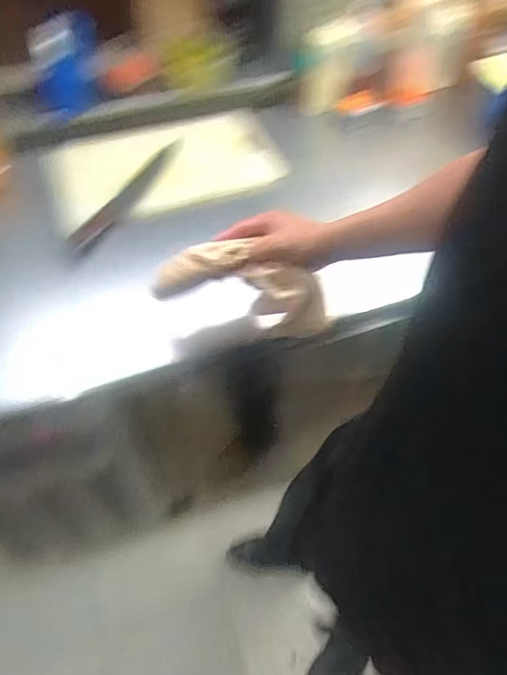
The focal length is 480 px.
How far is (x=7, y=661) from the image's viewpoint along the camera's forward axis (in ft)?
3.535

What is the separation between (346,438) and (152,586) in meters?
0.794

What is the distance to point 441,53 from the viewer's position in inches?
41.63

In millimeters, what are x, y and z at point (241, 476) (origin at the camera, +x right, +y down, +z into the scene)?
(-31, 351, 1212)

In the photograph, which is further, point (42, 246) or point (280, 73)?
point (280, 73)

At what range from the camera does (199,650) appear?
108.4cm

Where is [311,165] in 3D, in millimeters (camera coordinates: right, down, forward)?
(122, -365, 1014)

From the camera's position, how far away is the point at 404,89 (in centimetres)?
107.7

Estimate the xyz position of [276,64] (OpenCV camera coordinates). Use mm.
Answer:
(44, -539, 945)

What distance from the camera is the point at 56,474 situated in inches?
31.39

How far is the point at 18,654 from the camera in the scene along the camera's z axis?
108.8 centimetres

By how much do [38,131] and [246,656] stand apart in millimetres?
1186

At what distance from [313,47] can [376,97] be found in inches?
7.70

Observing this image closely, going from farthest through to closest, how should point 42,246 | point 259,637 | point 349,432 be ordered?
1. point 259,637
2. point 42,246
3. point 349,432

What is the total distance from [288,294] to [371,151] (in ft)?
2.050

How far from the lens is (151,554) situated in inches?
46.94

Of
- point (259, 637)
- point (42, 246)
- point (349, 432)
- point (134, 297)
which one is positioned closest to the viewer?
point (349, 432)

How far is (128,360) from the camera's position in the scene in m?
0.991

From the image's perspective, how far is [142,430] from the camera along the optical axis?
3.100 ft

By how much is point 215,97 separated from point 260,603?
112.8cm

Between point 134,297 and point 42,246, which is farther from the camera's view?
point 134,297

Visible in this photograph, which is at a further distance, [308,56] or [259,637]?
[259,637]

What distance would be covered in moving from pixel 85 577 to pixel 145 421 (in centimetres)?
50.6
